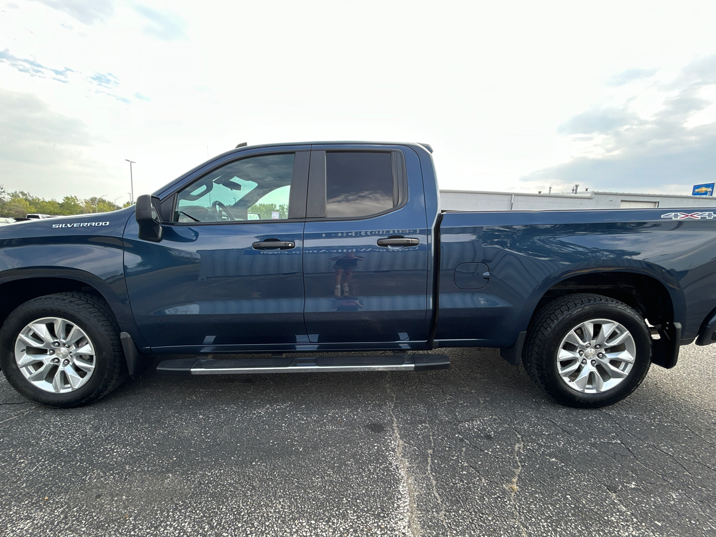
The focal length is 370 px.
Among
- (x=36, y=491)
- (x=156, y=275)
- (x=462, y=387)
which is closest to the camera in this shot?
(x=36, y=491)

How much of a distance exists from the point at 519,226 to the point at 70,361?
348 cm

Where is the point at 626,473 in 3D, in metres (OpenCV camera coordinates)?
(1.54, 1.18, 2.14)

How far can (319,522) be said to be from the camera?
1714 millimetres

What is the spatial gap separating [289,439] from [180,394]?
1.20 meters

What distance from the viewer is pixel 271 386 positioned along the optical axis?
3166mm

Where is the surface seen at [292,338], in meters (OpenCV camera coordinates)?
(-0.50, 0.54, 2.83)

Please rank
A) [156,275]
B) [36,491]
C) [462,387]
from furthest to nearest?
1. [462,387]
2. [156,275]
3. [36,491]

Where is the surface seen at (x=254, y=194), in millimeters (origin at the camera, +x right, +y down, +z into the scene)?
(-804, -568, 2908)

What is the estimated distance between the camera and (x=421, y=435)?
2.46 m

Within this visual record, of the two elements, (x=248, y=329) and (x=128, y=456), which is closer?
(x=128, y=456)

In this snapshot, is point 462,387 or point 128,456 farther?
point 462,387

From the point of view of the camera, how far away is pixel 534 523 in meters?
1.75

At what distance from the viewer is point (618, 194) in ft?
88.9

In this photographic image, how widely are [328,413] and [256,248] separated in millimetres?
1326

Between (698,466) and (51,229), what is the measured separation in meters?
4.57

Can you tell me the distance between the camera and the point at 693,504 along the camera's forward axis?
1.90 meters

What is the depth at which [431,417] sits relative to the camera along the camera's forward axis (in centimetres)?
269

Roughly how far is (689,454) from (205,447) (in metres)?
3.03

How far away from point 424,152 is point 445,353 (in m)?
2.24

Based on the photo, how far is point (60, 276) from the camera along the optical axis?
2685mm

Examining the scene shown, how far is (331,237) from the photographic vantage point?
272 centimetres

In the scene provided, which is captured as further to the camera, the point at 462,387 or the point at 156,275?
the point at 462,387
